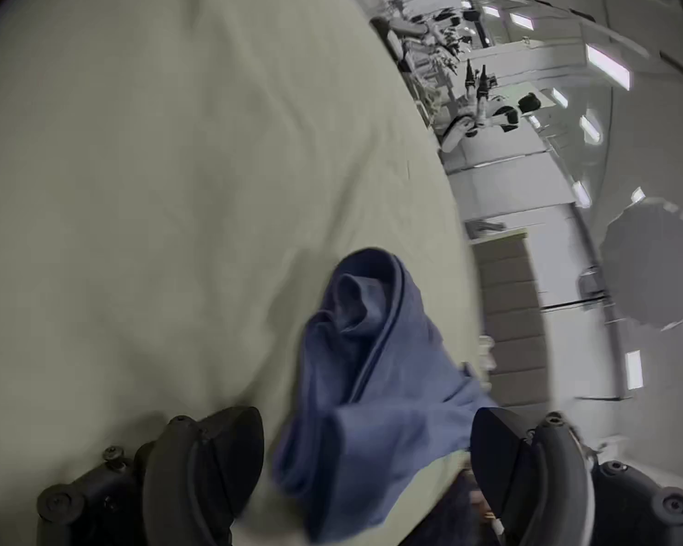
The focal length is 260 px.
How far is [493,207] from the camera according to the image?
8.963 ft

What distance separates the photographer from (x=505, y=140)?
10.211ft

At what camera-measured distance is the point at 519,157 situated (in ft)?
9.361

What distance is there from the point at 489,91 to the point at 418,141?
6.795 ft

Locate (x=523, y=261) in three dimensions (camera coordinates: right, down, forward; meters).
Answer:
(1.014, -0.081, 1.229)

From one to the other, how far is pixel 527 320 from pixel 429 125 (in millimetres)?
1255

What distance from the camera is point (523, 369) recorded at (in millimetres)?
970

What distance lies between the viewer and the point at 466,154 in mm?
3420

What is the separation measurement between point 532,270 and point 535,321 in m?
0.306

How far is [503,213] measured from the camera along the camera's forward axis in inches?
103.12

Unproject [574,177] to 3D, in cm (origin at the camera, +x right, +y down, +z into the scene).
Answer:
(804.6, -363.1, 632.4)

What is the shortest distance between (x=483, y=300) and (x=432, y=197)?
956 millimetres

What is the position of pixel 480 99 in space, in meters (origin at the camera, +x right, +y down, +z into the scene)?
(1.198, -1.615, 1.805)

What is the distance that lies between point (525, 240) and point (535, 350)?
2.193ft

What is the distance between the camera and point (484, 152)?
3.238 meters

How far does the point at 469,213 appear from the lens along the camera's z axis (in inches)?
114.67

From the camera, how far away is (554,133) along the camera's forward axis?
22.053 feet
